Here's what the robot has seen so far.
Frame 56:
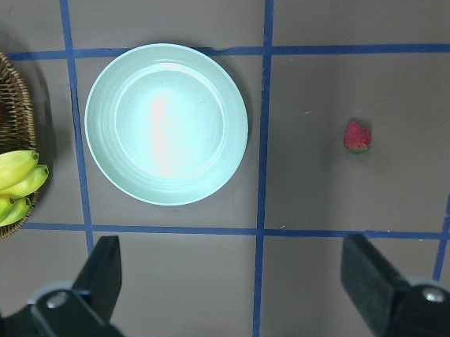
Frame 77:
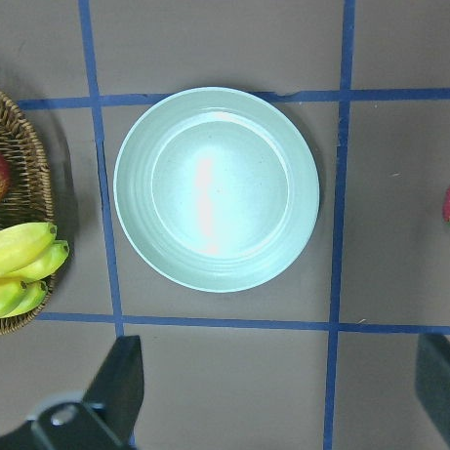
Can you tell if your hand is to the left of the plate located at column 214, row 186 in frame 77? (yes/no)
No.
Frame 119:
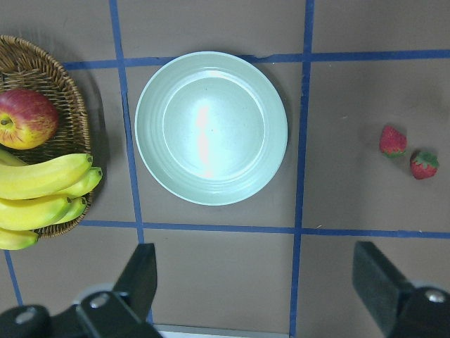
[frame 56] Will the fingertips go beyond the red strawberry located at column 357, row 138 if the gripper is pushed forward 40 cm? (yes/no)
Yes.
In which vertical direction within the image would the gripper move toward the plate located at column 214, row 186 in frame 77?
Up.
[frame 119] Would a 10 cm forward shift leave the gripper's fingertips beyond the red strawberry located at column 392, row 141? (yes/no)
No.
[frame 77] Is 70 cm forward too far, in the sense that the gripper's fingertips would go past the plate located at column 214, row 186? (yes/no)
Yes.
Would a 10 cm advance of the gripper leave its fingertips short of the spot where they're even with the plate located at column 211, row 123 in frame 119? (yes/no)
Yes.
